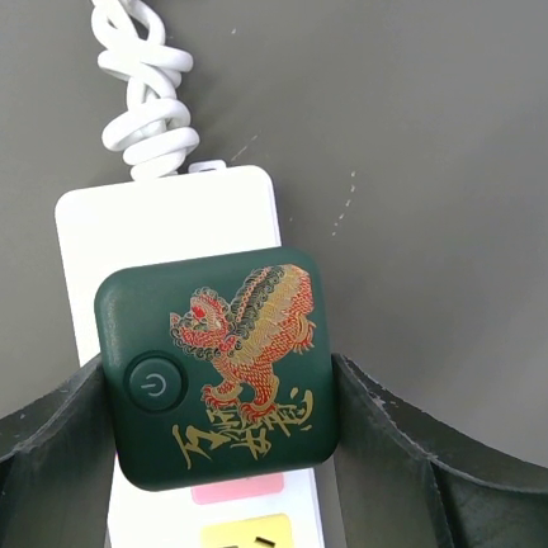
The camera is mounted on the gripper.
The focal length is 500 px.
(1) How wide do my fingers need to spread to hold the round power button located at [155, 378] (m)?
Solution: 0.013 m.
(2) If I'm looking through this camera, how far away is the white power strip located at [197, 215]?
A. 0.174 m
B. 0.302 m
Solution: A. 0.174 m
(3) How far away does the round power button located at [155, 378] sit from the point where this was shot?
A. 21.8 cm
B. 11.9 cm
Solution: B. 11.9 cm
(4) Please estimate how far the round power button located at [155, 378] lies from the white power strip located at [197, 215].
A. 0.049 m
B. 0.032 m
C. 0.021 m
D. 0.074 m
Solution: D. 0.074 m
